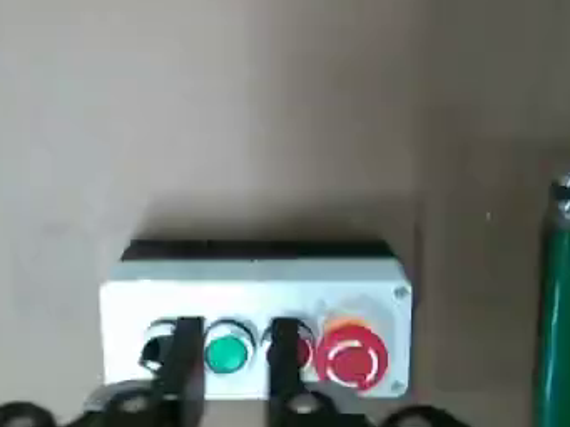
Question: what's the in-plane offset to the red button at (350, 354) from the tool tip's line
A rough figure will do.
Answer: 2 in right, 3 in down

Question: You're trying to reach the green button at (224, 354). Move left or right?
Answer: left

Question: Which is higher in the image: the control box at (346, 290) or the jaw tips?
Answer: the control box at (346, 290)

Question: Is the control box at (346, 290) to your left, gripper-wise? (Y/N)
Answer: N

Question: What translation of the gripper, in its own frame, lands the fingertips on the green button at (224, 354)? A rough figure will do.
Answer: 1 in left, 3 in down, 7 in forward

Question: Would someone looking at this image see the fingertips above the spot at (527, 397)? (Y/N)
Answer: Y

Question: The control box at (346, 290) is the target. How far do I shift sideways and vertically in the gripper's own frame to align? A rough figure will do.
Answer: 2 in right, 2 in down

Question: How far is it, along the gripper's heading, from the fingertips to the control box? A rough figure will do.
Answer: 8 in

